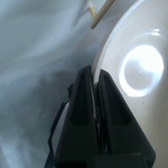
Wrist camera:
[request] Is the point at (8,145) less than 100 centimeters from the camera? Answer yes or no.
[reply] Yes
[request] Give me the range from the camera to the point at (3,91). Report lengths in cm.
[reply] ~76.1 centimeters
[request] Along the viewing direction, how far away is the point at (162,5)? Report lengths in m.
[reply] ~0.135 meters
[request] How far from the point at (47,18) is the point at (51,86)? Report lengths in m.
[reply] ~0.521 meters
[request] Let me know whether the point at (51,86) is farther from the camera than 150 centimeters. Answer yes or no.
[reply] No
